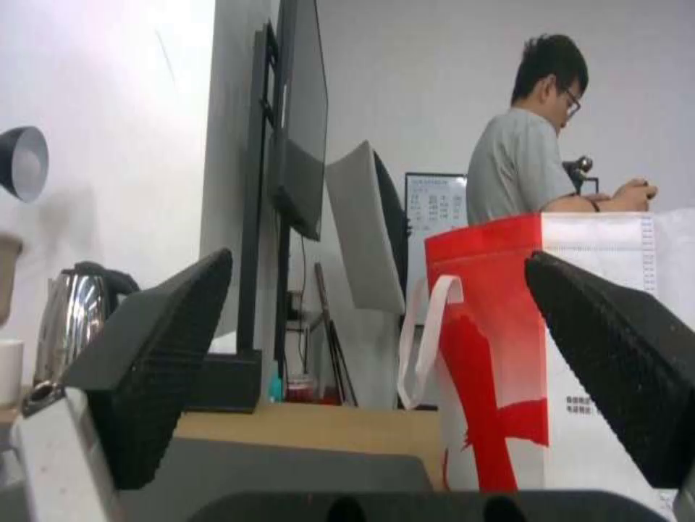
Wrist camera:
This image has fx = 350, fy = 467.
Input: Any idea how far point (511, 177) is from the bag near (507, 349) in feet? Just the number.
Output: 3.0
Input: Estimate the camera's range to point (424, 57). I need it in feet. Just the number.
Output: 10.8
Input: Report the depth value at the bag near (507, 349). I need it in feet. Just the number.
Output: 1.1
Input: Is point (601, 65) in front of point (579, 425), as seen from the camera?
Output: no
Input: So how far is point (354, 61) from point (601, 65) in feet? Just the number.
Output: 7.4
